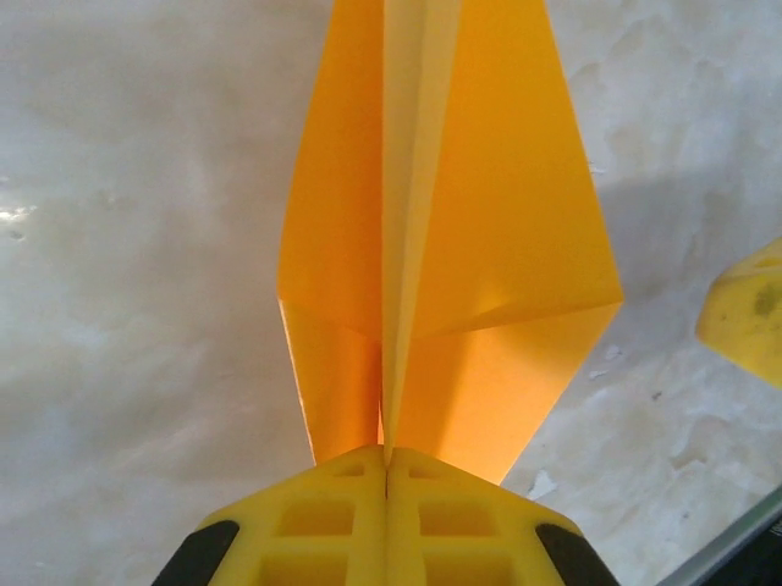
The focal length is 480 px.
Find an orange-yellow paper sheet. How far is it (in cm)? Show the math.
Position in the image: (449, 281)
Opposite edges: (282, 241), (607, 241)
Span in pixels = 607 - 282 = 325 px
True span ≈ 6.6 cm
Depth = focal length × true span / span in pixels = 480 × 6.6 / 325 = 9.7 cm
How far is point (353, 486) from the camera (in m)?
0.075
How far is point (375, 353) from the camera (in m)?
0.098
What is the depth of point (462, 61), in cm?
8.6
